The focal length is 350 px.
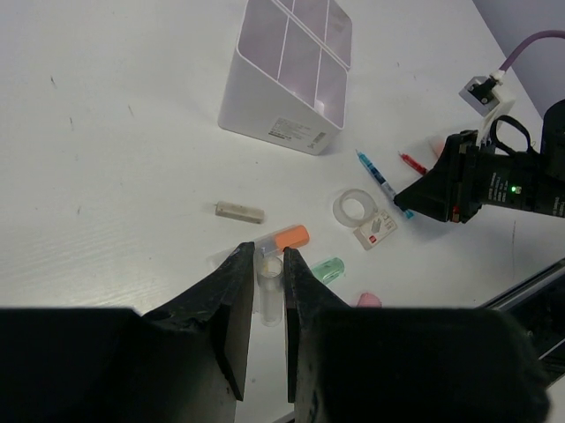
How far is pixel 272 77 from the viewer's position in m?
0.348

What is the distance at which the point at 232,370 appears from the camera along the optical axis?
8.3cm

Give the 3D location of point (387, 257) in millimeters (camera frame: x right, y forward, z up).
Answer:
(139, 458, -57)

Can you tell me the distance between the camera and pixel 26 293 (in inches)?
12.61

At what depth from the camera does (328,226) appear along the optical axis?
0.444 m

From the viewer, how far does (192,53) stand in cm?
45.9

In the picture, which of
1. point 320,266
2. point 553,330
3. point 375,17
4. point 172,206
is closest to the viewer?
point 172,206

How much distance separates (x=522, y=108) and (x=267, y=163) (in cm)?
54.2

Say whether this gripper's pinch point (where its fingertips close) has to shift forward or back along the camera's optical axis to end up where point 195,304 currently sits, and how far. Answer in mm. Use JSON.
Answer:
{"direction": "back", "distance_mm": 67}

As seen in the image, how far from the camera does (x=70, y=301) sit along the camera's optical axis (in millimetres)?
330

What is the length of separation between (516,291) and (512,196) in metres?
0.232

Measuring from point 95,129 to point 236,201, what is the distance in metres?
0.177

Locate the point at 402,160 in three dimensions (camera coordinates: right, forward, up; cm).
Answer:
(17.9, 51.8, 8.1)

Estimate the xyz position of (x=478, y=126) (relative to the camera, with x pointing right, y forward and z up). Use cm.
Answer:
(34.2, 60.1, 15.4)

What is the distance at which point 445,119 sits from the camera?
1.897ft

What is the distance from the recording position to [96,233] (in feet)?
1.165

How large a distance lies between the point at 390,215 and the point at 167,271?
301 mm

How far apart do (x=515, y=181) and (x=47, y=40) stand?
1.772 ft

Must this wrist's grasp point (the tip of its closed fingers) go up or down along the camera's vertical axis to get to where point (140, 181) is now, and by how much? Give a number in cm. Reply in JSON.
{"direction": "up", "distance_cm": 5.3}

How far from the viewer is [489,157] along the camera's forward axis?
364mm

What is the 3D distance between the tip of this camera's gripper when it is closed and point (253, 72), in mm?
243

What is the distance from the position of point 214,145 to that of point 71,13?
0.238 meters

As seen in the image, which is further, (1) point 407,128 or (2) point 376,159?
(1) point 407,128

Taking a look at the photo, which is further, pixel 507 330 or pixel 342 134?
pixel 342 134

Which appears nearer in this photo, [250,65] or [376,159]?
[250,65]

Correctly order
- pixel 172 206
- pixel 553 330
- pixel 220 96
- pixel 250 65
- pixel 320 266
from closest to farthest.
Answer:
pixel 250 65 → pixel 172 206 → pixel 320 266 → pixel 220 96 → pixel 553 330

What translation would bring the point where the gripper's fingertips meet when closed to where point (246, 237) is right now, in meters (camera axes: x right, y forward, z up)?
(-0.036, 0.256, -0.010)
